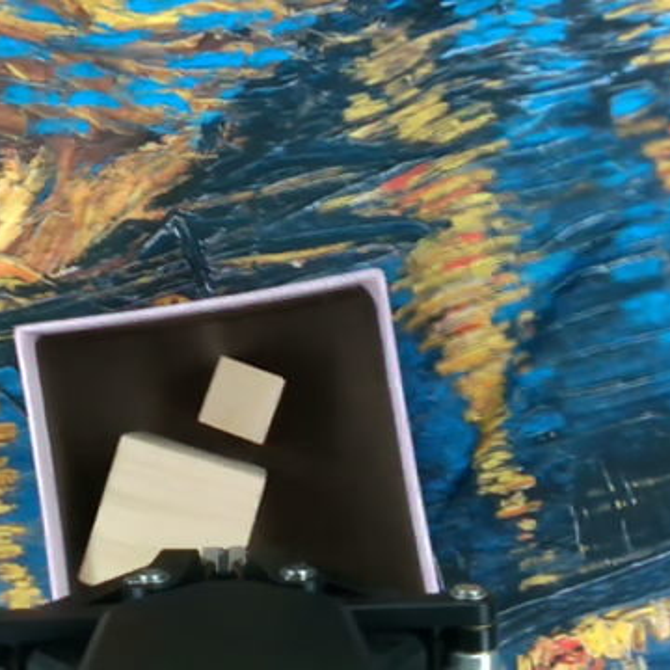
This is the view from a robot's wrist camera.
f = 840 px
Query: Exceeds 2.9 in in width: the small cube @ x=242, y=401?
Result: no
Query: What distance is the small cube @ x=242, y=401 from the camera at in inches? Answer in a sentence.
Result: The small cube @ x=242, y=401 sits 14.4 in from the camera.
